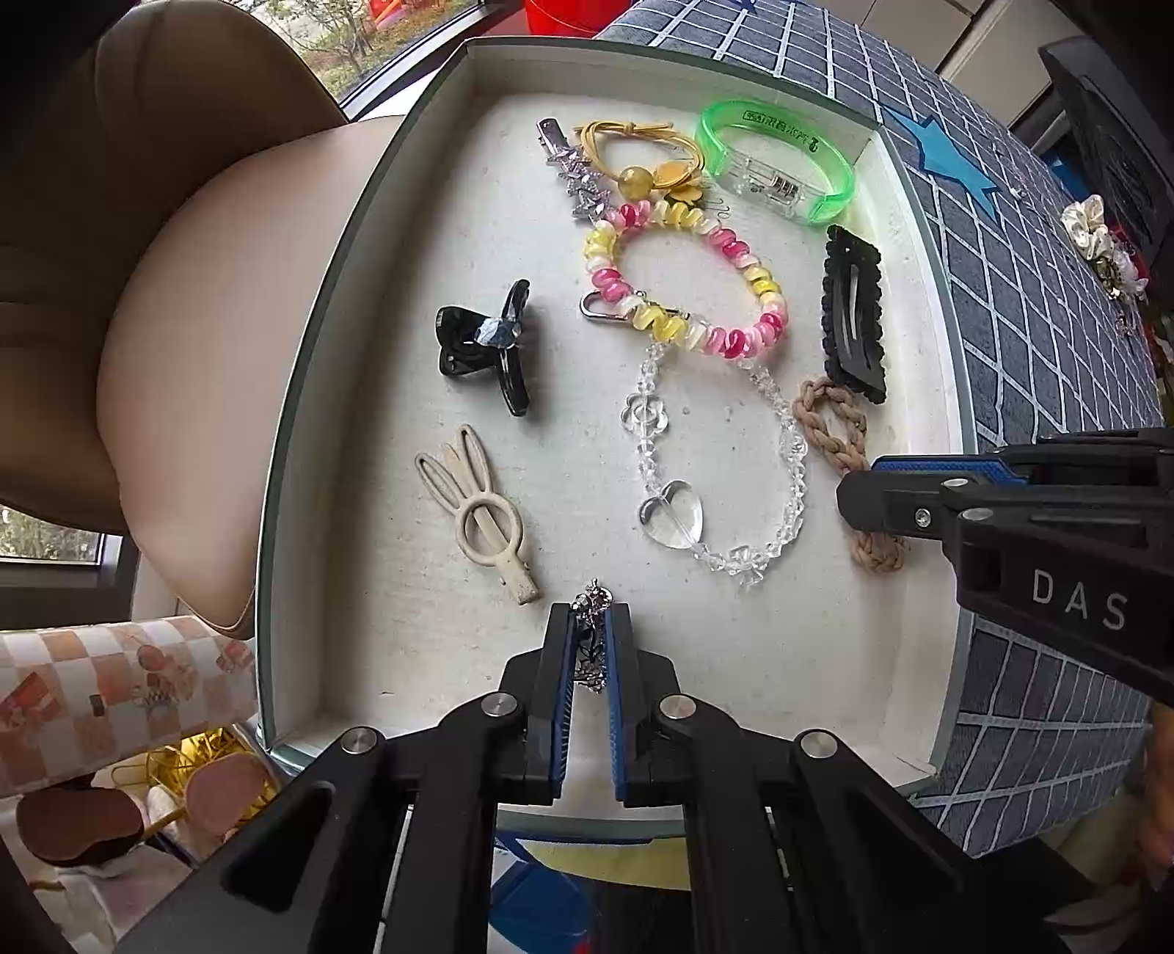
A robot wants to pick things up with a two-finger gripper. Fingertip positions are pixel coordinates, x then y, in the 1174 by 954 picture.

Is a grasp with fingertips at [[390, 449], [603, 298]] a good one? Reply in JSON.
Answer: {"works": false, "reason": "slips"}

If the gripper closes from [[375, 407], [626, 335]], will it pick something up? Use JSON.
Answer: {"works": false, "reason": "blocked"}

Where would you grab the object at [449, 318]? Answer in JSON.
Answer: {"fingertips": [[409, 358], [561, 346]]}

